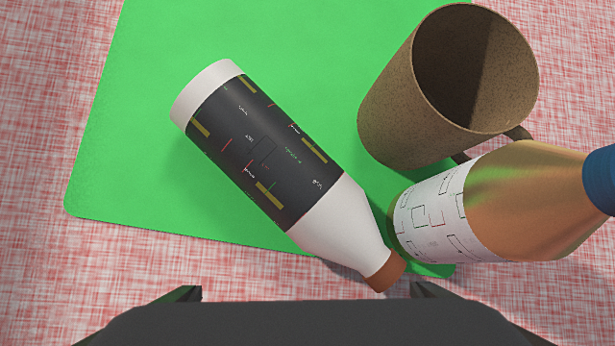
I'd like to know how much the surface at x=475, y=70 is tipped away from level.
88 degrees
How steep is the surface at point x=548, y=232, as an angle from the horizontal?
63 degrees
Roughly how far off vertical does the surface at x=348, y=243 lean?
55 degrees
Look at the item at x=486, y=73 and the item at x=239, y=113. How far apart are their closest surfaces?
3.7 cm
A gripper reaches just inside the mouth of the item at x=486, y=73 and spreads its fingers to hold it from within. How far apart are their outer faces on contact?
8.3 cm
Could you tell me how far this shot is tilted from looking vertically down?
17 degrees
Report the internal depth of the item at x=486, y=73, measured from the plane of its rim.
10.3 cm
